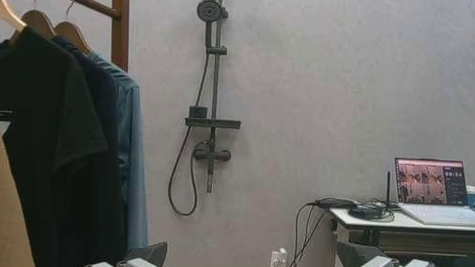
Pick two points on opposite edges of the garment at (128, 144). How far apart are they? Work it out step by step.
Actual span ≈ 40.4 cm
Opposite edges: (113, 64), (147, 237)
Span in pixels = √((147 − 113)² + (237 − 64)²) = 176 px
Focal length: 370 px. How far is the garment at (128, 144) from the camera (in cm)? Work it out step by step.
Distance = focal length × actual span ÷ span in pixels = 370 × 40.4 ÷ 176 = 84.9 cm
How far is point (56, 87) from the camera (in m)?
0.70
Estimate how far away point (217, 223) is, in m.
1.98
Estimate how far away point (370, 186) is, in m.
1.97
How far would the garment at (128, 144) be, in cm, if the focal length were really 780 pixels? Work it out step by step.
Distance = focal length × actual span ÷ span in pixels = 780 × 40.4 ÷ 176 = 179.0 cm
